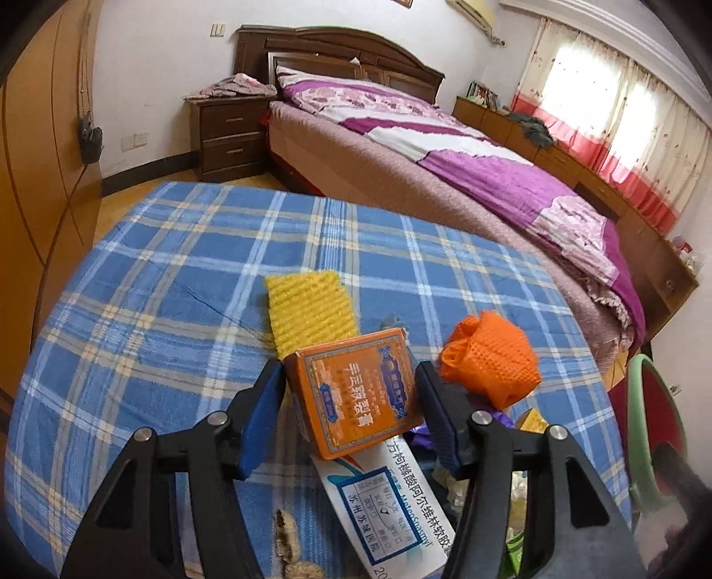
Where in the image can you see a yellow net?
(312, 307)

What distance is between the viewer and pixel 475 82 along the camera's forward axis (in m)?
2.41

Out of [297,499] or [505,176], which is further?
[505,176]

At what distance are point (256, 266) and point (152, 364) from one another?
11.5 centimetres

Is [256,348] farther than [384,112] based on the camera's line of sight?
No

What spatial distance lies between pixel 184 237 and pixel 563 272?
0.80 metres

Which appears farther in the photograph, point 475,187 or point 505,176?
point 505,176

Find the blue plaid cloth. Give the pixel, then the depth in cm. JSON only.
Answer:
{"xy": [178, 267], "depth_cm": 19.4}

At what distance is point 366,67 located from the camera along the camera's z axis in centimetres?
159.6

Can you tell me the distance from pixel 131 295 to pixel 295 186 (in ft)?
4.30

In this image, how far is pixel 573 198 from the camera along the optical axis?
3.983 feet

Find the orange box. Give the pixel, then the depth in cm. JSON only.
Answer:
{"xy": [356, 397], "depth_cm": 9.9}

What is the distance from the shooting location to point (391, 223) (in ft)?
1.01

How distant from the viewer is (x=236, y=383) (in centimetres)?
14.7

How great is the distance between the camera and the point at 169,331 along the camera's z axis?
0.16 meters

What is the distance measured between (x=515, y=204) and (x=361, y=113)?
932 mm

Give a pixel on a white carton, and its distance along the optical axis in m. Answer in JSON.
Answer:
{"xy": [392, 503], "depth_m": 0.102}

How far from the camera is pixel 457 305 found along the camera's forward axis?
9.44 inches

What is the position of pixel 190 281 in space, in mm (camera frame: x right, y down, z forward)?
(-128, -11, 188)

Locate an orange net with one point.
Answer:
(490,365)

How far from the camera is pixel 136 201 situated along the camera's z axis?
1.15m

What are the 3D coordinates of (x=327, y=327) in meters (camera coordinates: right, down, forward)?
(-0.016, 0.021, 0.172)
